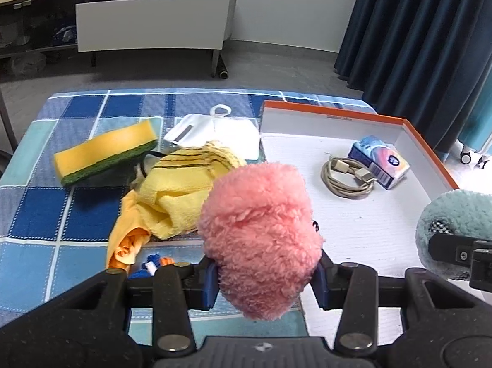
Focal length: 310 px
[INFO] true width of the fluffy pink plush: 4.0 cm.
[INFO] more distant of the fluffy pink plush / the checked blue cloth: The checked blue cloth.
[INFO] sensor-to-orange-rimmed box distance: 40.8 cm.
